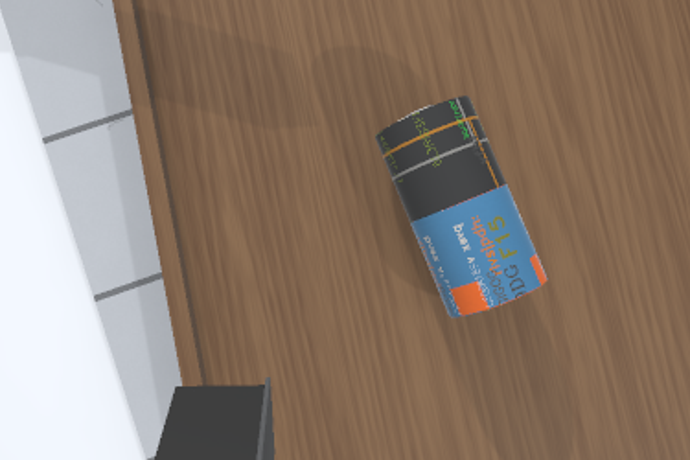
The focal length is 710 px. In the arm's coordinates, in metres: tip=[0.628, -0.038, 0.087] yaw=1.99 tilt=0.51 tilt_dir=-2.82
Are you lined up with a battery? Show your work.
Battery: at (460, 207)
Where the gripper would land: (409, 350)
Error right in the picture: about 0.009 m
Error up in the picture: about 0.037 m
Picture right, in the arm's axes = (cos(yaw), sin(yaw)) = (cos(1.99), sin(1.99)) = (-0.407, 0.913)
Picture up, in the arm's axes = (-sin(yaw), cos(yaw)) = (-0.913, -0.407)
Move = error right * picture right + error up * picture up = 0.009 * (-0.407, 0.913) + 0.037 * (-0.913, -0.407) = (-0.037, -0.007) m
Goal = tip + move = (0.628, -0.038) + (-0.037, -0.007) = (0.591, -0.045) m
Distance to move = sqrt((-0.037)^2 + (-0.007)^2) = 0.038 m
Lined up (within 0.02 m)? 0.038 >= 0.02, so no
